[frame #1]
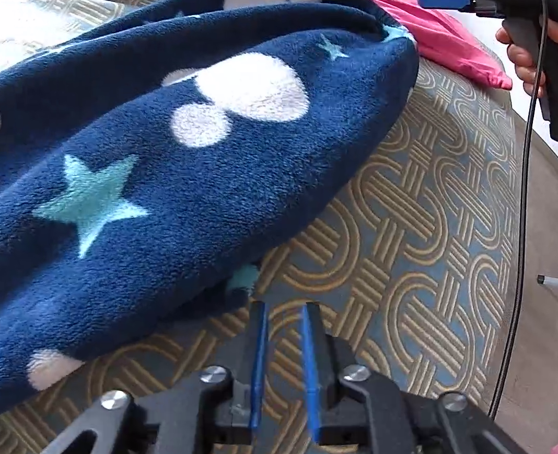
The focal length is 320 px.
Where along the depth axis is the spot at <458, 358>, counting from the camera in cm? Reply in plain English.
It's 17.7 cm away.

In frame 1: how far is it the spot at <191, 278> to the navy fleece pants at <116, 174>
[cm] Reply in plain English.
Somewhere around 5.6 cm.

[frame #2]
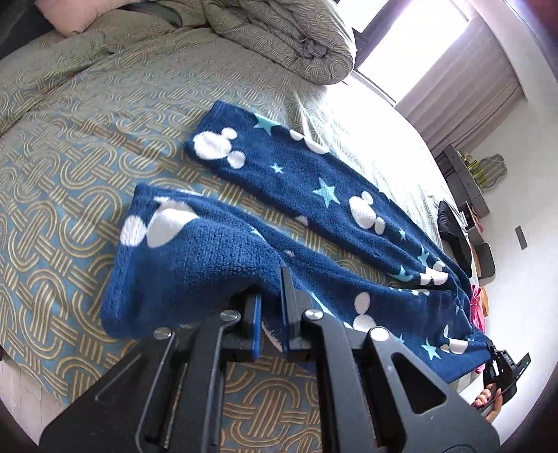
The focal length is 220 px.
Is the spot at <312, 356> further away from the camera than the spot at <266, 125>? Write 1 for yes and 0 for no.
0

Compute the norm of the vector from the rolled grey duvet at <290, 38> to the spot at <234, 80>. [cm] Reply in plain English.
I get 37.5 cm.

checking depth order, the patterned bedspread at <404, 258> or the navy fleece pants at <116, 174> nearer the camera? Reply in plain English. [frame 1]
The navy fleece pants is the nearer one.

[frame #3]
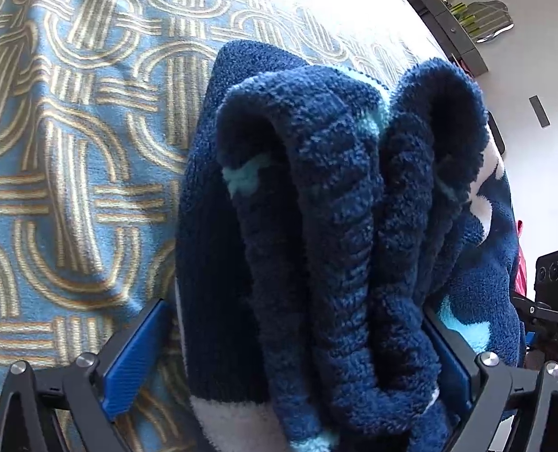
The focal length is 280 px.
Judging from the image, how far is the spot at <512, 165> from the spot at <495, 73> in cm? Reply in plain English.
It comes to 85.4 cm.

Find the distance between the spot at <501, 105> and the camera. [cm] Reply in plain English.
Estimated at 157.4 cm.

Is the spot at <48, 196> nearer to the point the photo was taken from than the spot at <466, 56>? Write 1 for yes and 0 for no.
1

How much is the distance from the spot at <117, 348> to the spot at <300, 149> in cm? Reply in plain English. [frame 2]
approx 38.2 cm

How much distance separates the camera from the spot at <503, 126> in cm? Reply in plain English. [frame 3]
Estimated at 158.6 cm.

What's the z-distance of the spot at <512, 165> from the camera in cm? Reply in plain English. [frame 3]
About 154.9 cm from the camera.

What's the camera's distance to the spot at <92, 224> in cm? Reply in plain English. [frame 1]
Depth: 11.6 cm.

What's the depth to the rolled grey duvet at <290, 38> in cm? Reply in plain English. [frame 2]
It's 55.6 cm away.

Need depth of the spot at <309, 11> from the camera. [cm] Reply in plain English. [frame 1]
About 22.0 cm.

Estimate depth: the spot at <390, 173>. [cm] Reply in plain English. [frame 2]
Close to 51.7 cm.

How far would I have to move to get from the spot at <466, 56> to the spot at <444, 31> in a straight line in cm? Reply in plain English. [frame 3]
Somewhere around 31.3 cm.

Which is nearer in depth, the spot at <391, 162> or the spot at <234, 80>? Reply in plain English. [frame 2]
I'd say the spot at <234, 80>.

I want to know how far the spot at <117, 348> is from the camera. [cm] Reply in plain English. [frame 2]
Maybe 12.6 cm.

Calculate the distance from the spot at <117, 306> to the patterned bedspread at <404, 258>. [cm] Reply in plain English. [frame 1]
Looks like 17.2 cm.

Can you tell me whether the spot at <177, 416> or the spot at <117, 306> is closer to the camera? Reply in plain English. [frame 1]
The spot at <177, 416> is closest.

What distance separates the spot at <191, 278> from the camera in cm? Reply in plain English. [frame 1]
Around 11.4 cm.

